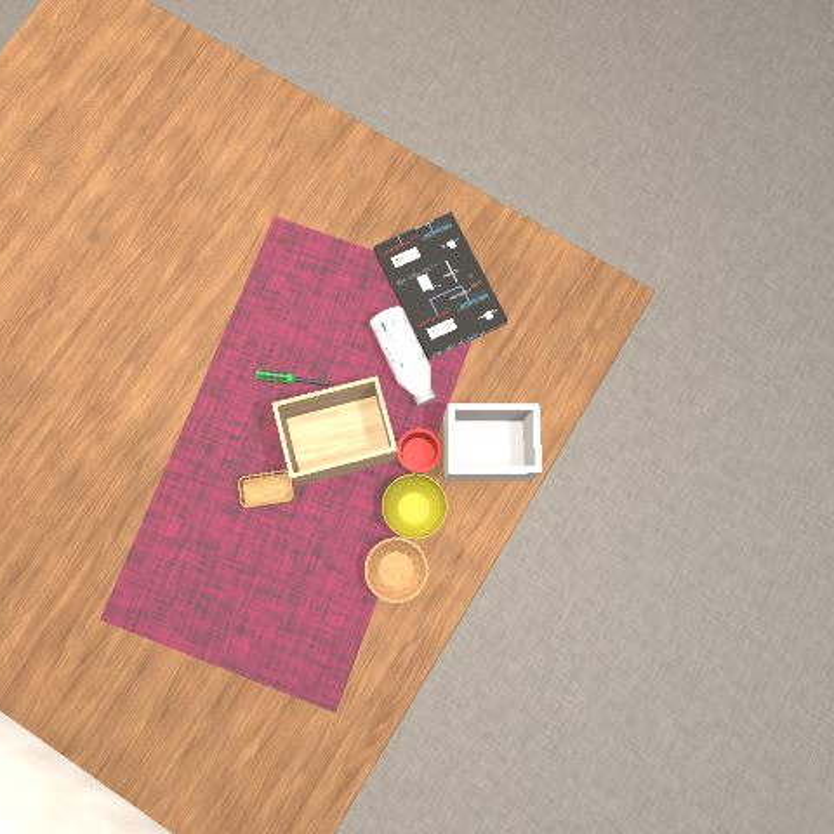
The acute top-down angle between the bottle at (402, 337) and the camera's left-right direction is 65 deg.
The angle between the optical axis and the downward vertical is 11 deg.
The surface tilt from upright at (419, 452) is 90 deg.
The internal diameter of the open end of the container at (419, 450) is 5 centimeters.
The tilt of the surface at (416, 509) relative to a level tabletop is 0 deg.
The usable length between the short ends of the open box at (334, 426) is 14 centimeters.
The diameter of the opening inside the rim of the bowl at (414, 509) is 9 centimeters.
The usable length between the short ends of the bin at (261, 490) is 7 centimeters.
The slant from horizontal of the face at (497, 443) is 0 deg.
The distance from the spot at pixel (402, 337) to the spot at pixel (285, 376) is 18 centimeters.
